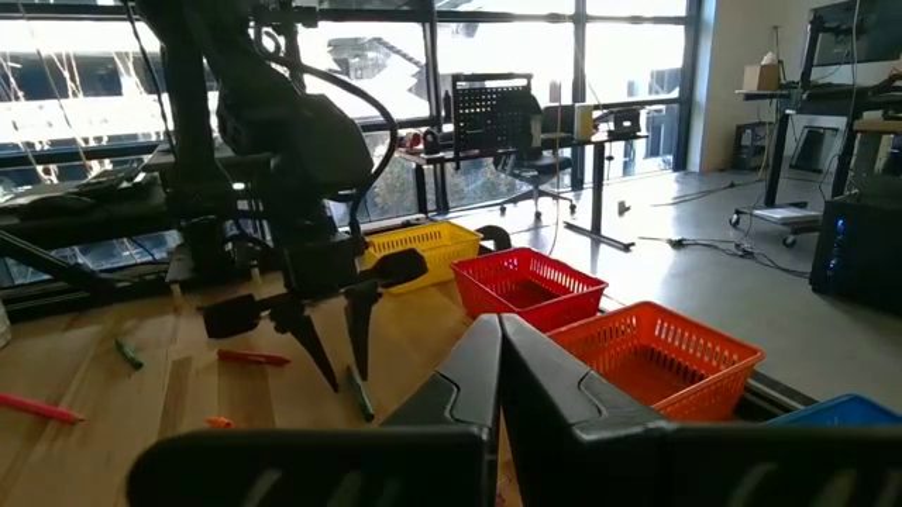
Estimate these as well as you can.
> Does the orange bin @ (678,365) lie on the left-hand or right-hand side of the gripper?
Right.
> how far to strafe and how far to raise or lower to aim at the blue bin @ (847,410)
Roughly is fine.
Right 248 millimetres and down 148 millimetres.
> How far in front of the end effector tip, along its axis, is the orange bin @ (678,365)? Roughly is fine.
About 235 millimetres.
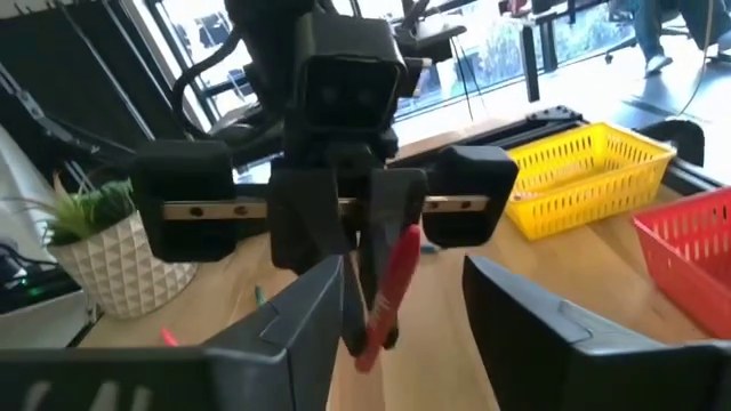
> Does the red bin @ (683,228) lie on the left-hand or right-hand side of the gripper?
Right.
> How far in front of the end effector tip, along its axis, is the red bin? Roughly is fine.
About 160 millimetres.
